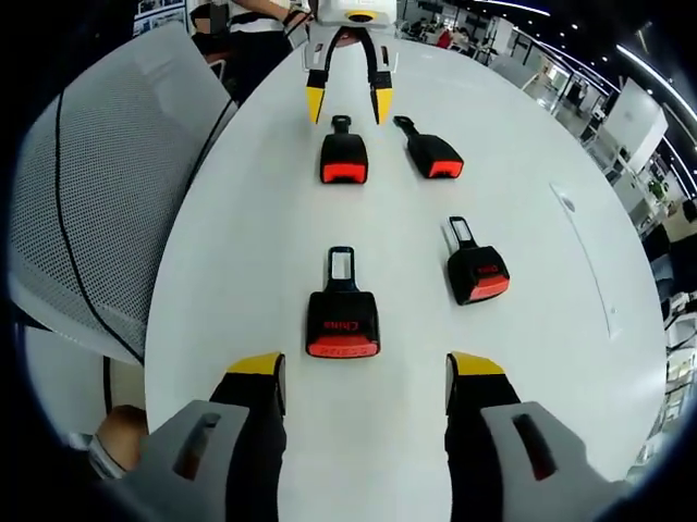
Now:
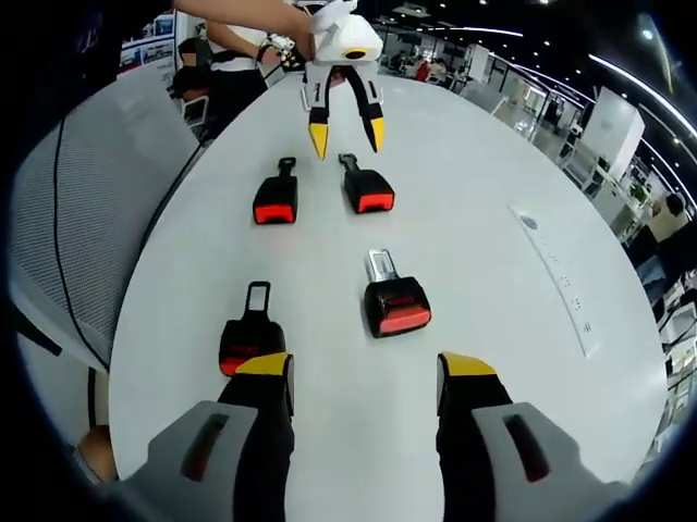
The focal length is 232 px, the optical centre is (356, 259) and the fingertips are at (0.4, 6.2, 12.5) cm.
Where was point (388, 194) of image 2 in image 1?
[457, 161]
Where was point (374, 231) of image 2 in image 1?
[443, 198]
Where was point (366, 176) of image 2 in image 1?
[430, 141]
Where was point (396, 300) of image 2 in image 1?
[484, 268]
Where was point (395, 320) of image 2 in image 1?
[484, 288]
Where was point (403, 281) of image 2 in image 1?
[484, 250]
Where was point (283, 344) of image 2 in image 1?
[376, 314]
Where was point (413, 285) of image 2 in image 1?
[493, 254]
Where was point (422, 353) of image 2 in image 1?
[494, 322]
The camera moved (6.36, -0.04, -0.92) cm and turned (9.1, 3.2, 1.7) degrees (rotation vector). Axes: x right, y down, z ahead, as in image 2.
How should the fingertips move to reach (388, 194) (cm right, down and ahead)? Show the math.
Match in image 1: (457, 161)
Lens distortion: too large to triangulate
Estimated depth ≈ 26.8 cm
Right of the camera ≈ 3.7 cm
Down from the camera ≈ -7.8 cm
Offset = (right, down, depth) − fingertips = (3.7, -7.8, 26.8) − (0.4, 6.2, 12.5) = (3.3, -14.0, 14.3) cm
Between the fingers? no
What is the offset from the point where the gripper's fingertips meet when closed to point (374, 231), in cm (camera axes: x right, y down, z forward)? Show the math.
Match in image 1: (443, 198)
Lens distortion: too large to triangulate
Estimated depth ≈ 26.7 cm
Right of the camera = (x − centre x) × depth / focal length = (374 − 356) × 26.7 / 232 = 2.1 cm
Down from the camera = (y − centre y) × depth / focal length = (231 − 259) × 26.7 / 232 = -3.2 cm
Offset = (right, down, depth) − fingertips = (2.1, -3.2, 26.7) − (0.4, 6.2, 12.5) = (1.7, -9.4, 14.2) cm
Between the fingers? no
